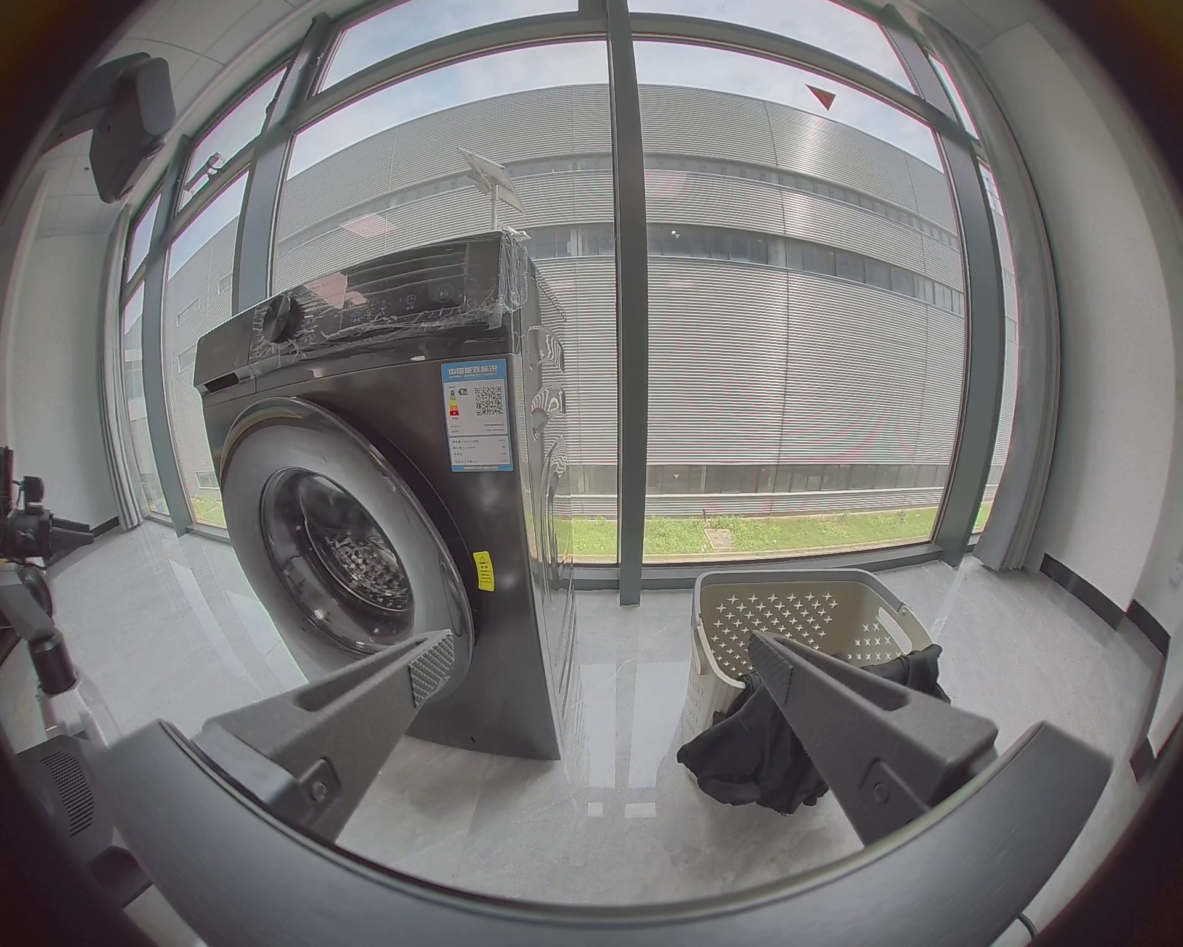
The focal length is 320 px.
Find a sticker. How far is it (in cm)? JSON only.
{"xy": [474, 386], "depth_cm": 29.0}
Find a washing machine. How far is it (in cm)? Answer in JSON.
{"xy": [384, 405], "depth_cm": 29.7}
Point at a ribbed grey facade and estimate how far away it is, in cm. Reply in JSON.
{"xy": [807, 376], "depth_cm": 88.4}
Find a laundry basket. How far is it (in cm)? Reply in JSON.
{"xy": [844, 613], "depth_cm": 51.0}
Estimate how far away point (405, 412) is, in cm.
29.9
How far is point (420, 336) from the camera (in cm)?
27.2
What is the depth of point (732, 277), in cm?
81.0
